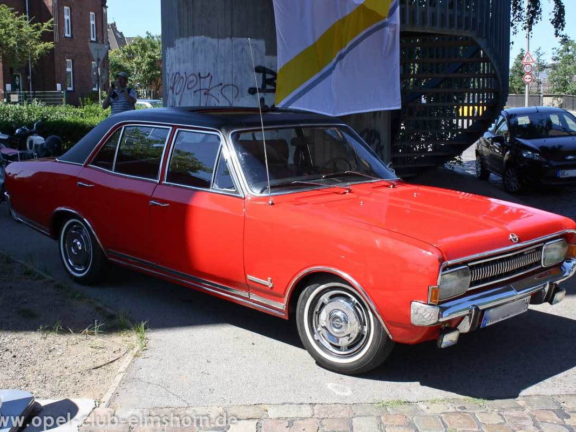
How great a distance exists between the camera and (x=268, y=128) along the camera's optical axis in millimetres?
5266

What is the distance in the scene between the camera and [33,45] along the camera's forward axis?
119ft

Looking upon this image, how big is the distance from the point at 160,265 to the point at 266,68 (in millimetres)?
4632

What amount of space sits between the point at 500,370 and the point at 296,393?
4.70 feet

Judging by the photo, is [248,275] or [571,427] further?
[248,275]

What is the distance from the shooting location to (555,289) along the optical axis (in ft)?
15.0

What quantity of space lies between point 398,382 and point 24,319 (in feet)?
9.66

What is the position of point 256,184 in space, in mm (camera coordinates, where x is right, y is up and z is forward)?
(-229, 231, 4837)

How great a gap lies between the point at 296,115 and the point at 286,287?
1821mm

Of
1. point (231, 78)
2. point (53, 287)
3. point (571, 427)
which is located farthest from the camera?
point (231, 78)

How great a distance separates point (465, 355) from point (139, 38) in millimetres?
54531

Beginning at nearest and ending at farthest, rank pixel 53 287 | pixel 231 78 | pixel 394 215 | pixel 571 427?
pixel 571 427
pixel 394 215
pixel 53 287
pixel 231 78

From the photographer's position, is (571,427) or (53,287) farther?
(53,287)

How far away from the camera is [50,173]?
21.0ft

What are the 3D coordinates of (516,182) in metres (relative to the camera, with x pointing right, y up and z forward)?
(4.31, 0.64, 12.47)

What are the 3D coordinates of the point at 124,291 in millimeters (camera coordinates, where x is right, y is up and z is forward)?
(-1525, -704, 6191)

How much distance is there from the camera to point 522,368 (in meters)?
4.50

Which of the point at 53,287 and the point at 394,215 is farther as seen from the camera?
the point at 53,287

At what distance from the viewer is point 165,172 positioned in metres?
5.40

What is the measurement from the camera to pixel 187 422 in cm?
376

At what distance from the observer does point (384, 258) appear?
389 cm

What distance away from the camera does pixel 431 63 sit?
1236 centimetres

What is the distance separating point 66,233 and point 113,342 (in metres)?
1.91
